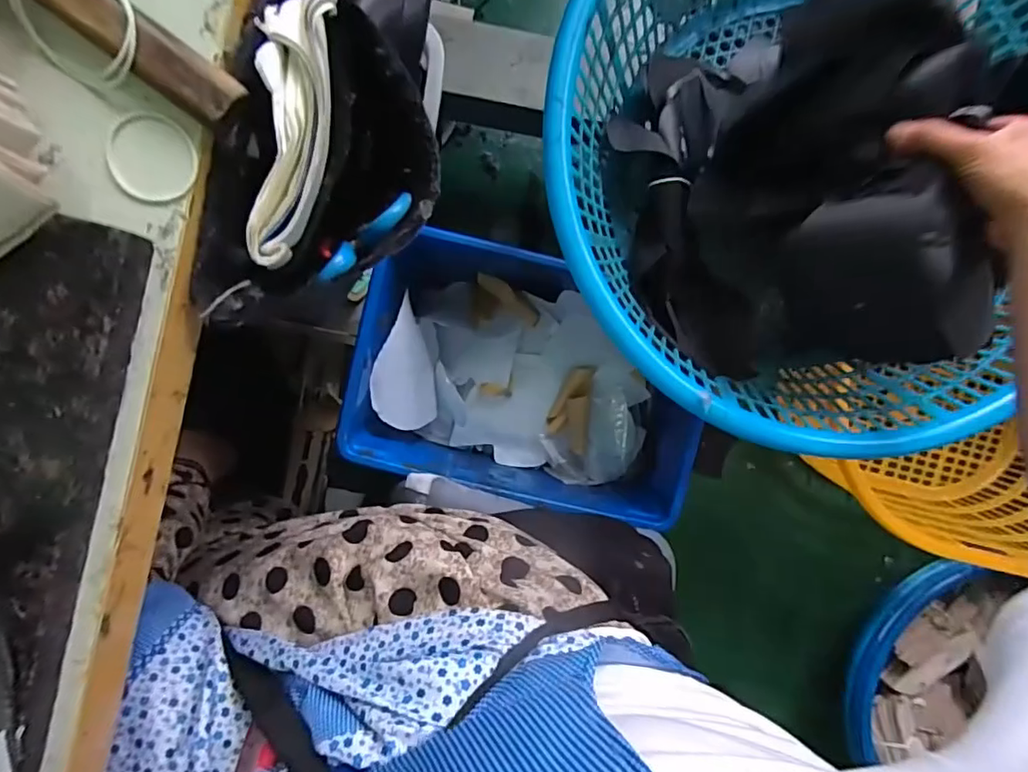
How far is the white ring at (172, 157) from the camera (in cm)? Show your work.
Endpoints: (152, 111), (152, 205)
Actual size ≈ 4.6 cm
Size in pixels = 205 - 111 = 94 px
Focal length ≈ 550 px
Depth = focal length · actual size / size in pixels = 550 · 4.6 / 94 = 26.9 cm
